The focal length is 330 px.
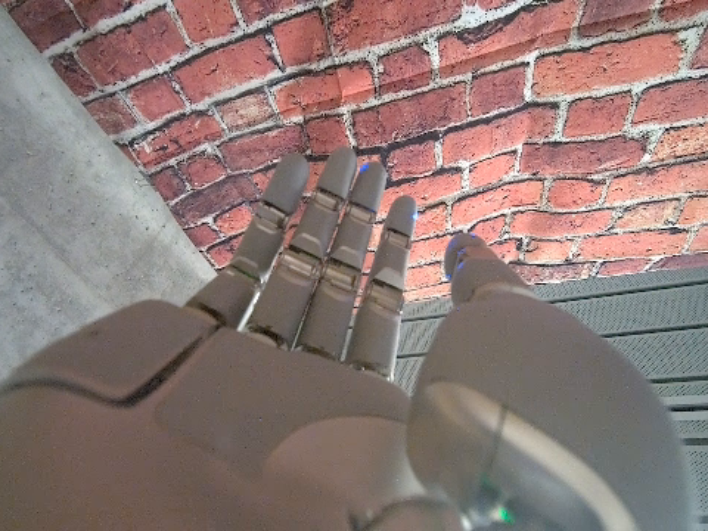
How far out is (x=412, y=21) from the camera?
480mm

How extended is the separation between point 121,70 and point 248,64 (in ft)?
0.685

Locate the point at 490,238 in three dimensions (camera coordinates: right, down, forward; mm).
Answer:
(297, -54, 735)

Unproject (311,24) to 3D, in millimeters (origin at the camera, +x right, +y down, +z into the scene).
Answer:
(-64, -333, 500)

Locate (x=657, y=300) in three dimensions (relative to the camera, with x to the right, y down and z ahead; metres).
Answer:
(1.019, 0.110, 1.151)

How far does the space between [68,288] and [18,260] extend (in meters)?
0.086

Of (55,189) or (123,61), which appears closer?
(123,61)

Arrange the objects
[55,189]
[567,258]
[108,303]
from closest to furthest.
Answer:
[55,189] < [108,303] < [567,258]

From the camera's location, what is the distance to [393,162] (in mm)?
605

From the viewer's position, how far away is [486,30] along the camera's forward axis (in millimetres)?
488

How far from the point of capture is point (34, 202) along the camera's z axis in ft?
1.787

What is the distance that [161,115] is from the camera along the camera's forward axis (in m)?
0.586

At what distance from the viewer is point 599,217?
666 millimetres

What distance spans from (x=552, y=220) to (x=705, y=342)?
94.3cm

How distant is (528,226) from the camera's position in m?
0.714

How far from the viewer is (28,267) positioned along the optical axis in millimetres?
522

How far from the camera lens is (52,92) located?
1.975ft

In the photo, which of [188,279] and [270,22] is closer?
[270,22]

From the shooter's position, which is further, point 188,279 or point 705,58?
point 188,279

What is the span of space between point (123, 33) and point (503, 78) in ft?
1.941

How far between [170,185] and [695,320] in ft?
5.285

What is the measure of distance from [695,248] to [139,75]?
3.537ft

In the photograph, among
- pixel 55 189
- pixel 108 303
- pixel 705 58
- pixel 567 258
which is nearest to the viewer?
pixel 705 58
